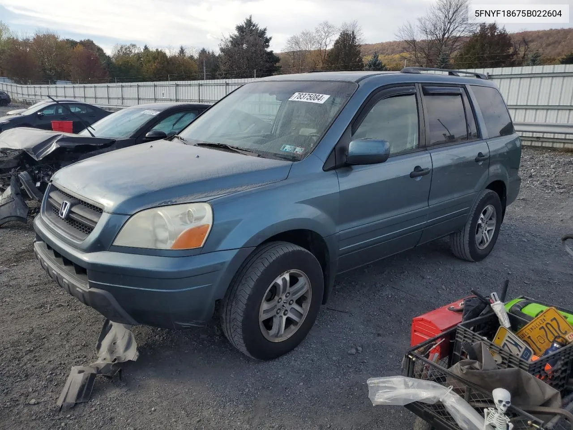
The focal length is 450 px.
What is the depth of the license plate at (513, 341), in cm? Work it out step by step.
Edge pixels: (495, 333), (533, 355)
Actual span ≈ 22.6 cm
Span in the image = sqrt((533 - 495)^2 + (355 - 333)^2) = 44 px
Distance = focal length * actual span / span in the image = 450 * 22.6 / 44 = 231.1 cm
